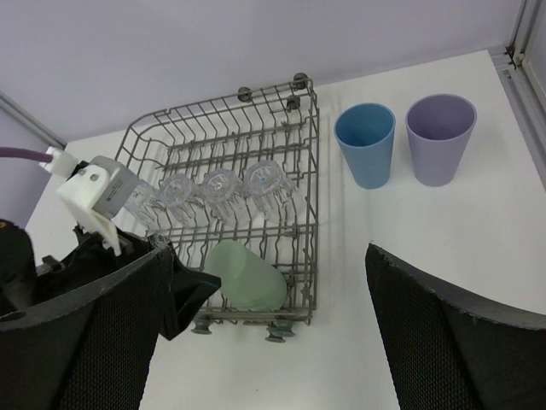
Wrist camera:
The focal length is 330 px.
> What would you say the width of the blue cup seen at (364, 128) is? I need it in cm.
7.5 cm
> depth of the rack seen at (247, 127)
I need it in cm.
74.8 cm
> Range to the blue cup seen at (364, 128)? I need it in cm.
53.5 cm
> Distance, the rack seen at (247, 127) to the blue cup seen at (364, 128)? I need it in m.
0.299 m
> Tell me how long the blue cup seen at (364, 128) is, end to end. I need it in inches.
5.5 in
